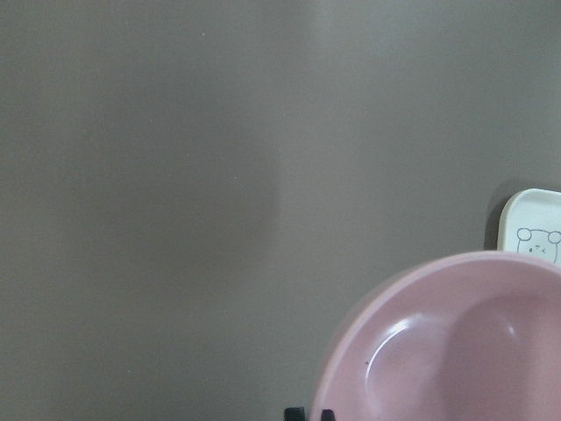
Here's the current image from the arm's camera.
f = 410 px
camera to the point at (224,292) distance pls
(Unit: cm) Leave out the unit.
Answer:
28.3
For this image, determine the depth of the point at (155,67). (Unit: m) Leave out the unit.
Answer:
0.265
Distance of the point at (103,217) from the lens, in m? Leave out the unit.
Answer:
0.257
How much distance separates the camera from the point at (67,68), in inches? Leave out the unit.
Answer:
9.8
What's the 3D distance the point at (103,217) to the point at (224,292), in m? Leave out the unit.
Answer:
0.093
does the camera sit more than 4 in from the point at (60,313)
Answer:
Yes
